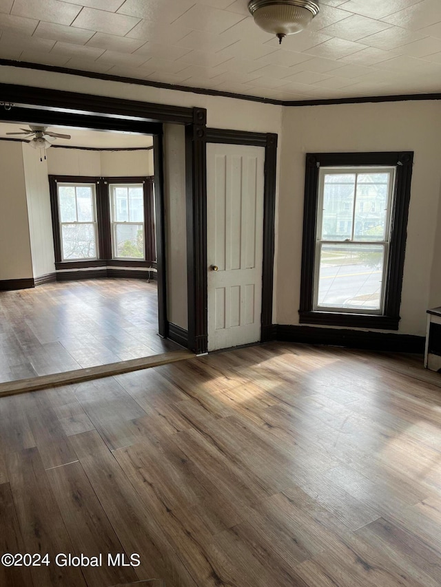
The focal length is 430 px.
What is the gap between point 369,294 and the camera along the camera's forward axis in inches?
193

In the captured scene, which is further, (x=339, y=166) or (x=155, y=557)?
(x=339, y=166)

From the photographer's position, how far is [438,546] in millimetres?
2072

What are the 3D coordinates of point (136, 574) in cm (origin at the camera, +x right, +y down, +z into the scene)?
(-38, 125, 192)

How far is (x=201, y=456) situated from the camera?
9.22 ft

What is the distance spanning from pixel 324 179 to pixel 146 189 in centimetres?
549

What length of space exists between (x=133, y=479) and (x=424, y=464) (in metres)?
1.82

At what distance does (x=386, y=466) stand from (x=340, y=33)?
111 inches

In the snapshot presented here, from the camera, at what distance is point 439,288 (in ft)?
15.0

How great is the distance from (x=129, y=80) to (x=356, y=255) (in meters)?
2.96

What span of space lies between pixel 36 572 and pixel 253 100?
14.4 ft

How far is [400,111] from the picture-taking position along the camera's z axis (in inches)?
176

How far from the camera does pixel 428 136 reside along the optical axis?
4.43 meters

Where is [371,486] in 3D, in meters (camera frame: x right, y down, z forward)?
(0.88, 1.12, 2.51)

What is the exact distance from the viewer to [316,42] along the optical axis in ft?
9.90

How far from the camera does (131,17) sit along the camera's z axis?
2.62 metres

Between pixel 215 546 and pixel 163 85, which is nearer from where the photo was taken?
pixel 215 546

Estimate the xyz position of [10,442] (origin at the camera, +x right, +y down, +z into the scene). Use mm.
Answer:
(-1449, 1028, 2979)

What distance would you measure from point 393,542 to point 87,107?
12.4 ft

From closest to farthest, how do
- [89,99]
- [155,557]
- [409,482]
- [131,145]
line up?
[155,557] → [409,482] → [89,99] → [131,145]

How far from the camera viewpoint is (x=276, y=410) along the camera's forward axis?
3441 millimetres

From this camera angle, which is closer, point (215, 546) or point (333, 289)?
point (215, 546)

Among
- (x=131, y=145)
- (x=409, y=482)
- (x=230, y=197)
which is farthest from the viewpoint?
(x=131, y=145)
